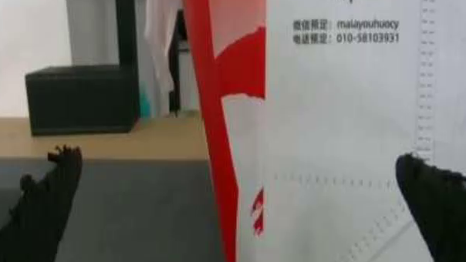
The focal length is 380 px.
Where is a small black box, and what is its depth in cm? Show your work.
Position in the image: (72, 100)
Edge pixels: (27, 101), (138, 97)
Size in the image = √((138 − 27)² + (101 − 97)²) = 111 px
True size ≈ 21.3 cm
Depth = focal length × true size ÷ size in the image = 380 × 21.3 ÷ 111 = 72.9 cm
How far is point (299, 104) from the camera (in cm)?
21.9
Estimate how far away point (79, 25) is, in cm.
91.0
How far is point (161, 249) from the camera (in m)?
0.378
